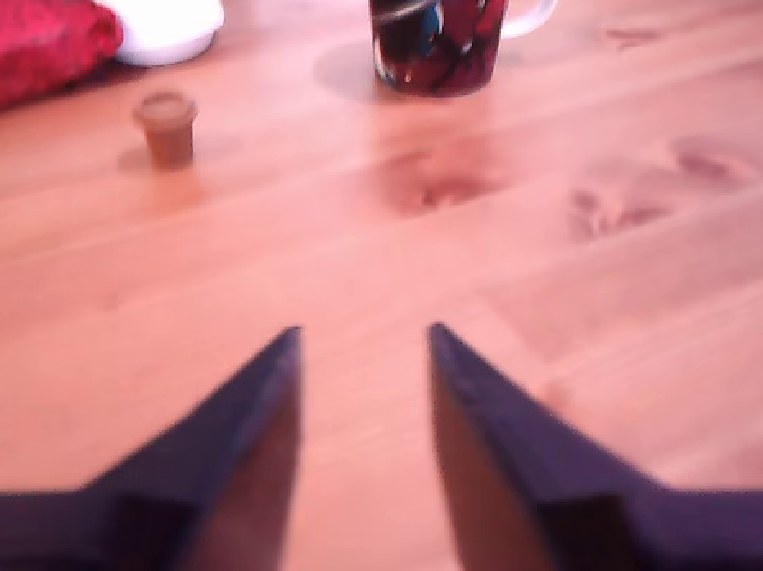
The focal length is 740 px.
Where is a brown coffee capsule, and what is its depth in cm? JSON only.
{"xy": [166, 113], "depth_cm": 34.0}
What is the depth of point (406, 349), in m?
0.263
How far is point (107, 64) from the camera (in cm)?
44.8
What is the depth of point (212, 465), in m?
0.082
